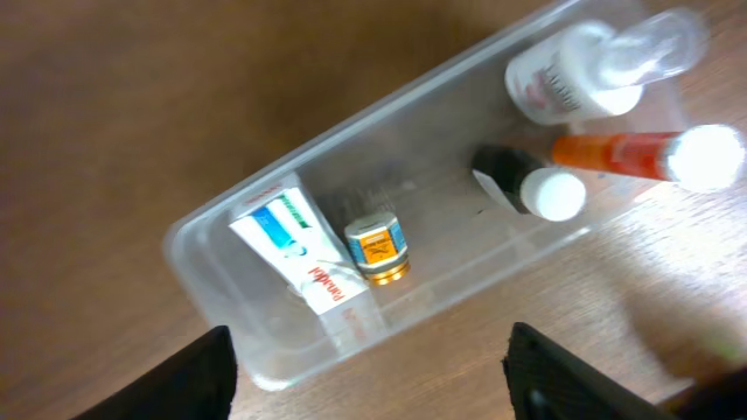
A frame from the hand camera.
Q: Find the true width of the gold-lidded jar.
1: 2.8 cm
2: 4.3 cm
A: 2
